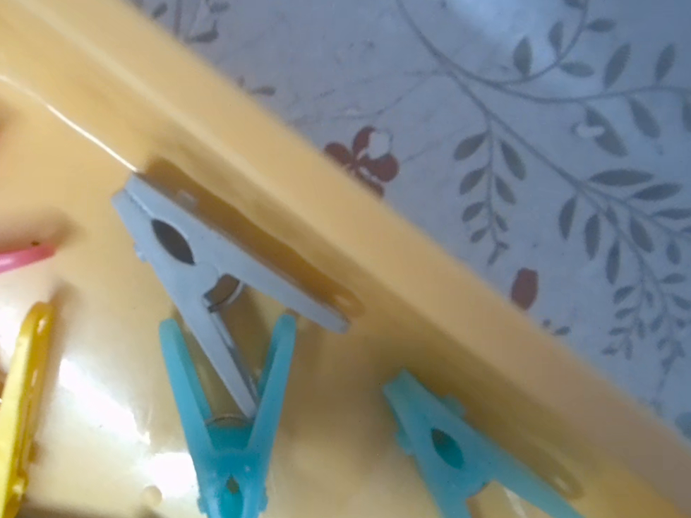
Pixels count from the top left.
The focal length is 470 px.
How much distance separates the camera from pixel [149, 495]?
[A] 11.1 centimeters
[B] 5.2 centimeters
A

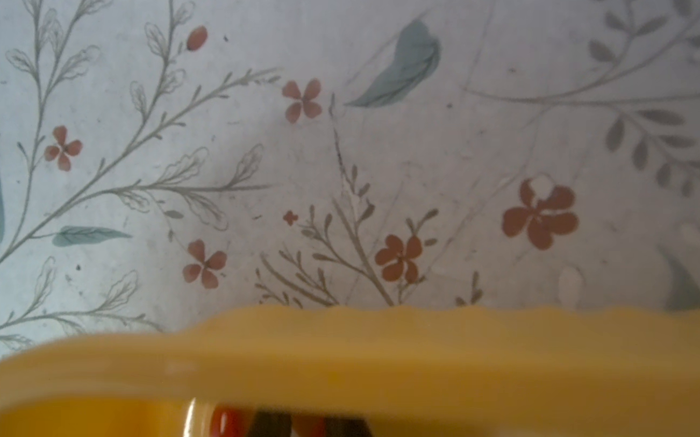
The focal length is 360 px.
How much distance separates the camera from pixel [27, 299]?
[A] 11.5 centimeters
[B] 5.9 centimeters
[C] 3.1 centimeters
A

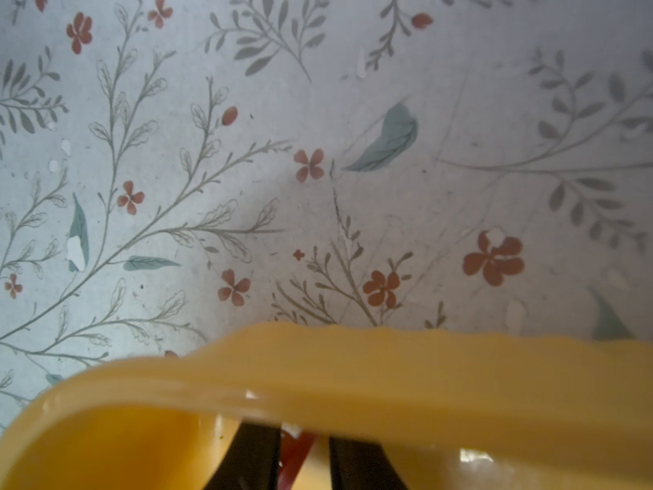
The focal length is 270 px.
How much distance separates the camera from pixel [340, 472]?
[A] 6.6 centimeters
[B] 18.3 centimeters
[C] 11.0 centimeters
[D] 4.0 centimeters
A

